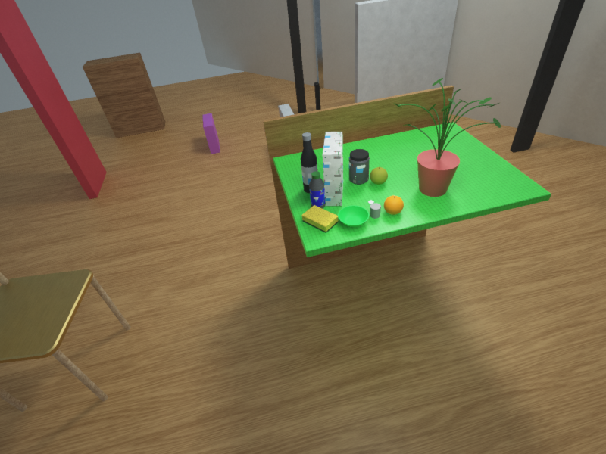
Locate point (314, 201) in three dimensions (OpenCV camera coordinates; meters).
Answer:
(0.042, -0.090, 1.254)

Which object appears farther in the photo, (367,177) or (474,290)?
(474,290)

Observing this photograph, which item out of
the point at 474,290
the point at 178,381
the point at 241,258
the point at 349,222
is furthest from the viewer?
the point at 241,258

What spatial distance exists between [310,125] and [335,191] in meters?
0.498

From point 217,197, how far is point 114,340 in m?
1.296

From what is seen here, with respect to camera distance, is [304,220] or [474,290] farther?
[474,290]

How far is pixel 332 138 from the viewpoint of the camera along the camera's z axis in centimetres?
122.3

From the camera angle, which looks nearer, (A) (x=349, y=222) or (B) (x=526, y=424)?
(A) (x=349, y=222)

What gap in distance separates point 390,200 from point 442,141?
0.263 meters

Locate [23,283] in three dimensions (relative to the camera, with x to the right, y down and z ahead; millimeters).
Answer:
(-1289, 260, 1624)

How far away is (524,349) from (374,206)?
111.9 centimetres

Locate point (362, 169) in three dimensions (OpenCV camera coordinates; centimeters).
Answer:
(22.3, -21.7, 131.9)

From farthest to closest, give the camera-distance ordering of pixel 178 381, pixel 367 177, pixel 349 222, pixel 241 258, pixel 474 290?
pixel 241 258 > pixel 474 290 > pixel 178 381 > pixel 367 177 > pixel 349 222

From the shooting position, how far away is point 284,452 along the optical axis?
142.0 cm

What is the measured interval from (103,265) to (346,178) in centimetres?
181.2

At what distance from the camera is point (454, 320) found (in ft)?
5.895

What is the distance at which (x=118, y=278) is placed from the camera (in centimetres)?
223.5

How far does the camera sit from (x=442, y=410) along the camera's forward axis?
1.484 meters

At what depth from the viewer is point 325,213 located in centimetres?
121.1

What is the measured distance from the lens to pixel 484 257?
209.2 centimetres

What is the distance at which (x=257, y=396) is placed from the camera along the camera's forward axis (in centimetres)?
159.6

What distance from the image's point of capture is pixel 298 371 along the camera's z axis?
1.669m

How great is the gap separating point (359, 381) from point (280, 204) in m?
0.933
